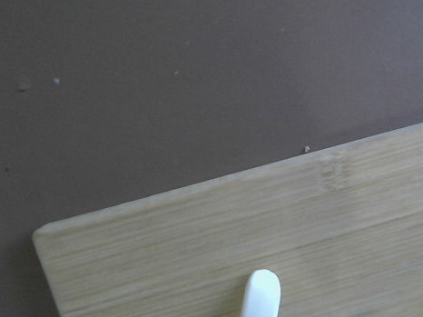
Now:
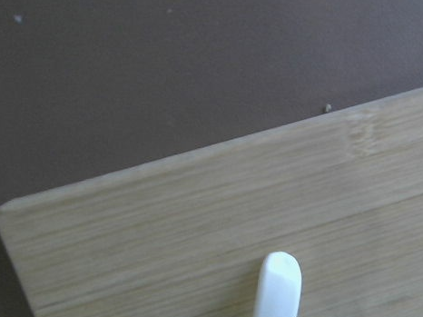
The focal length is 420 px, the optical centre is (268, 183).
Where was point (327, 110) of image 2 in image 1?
[305, 151]
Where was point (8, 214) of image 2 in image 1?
[44, 236]
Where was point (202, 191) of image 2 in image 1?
[200, 218]
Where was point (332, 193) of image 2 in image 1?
[308, 221]
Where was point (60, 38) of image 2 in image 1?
[88, 94]
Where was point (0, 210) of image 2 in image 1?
[37, 232]
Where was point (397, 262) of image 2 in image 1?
[364, 279]
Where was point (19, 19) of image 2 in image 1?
[57, 81]
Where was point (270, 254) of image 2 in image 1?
[255, 272]
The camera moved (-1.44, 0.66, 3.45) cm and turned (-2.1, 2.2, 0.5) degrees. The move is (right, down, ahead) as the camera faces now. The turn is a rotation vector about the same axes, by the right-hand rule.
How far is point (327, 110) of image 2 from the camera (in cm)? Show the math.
In image 1: (305, 151)
Lens distortion: small
Corrected for the turn = (305, 151) rotated by (2.1, -2.2, -0.5) degrees = (289, 135)
Disparity in x = 289 - 327 = -38 px
Pixels from centre = 289 - 268 = 21 px
Depth = (focal length * move right - pixels from centre * move ahead) / disparity = (420 * (-1.44) - 21 * 3.45) / (-38) = (-604.8 - 72.45) / (-38) = -677.25 / (-38) = 17.8 cm
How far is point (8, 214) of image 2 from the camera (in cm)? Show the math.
In image 1: (44, 236)
Lens distortion: small
Corrected for the turn = (44, 236) rotated by (2.1, -2.2, -0.5) degrees = (24, 223)
Disparity in x = 24 - 8 = 16 px
Pixels from centre = 24 - 268 = -244 px
Depth = (focal length * move right - pixels from centre * move ahead) / disparity = (420 * (-1.44) - (-244) * 3.45) / 16 = (-604.8 - (-841.8)) / 16 = 237 / 16 = 14.8 cm
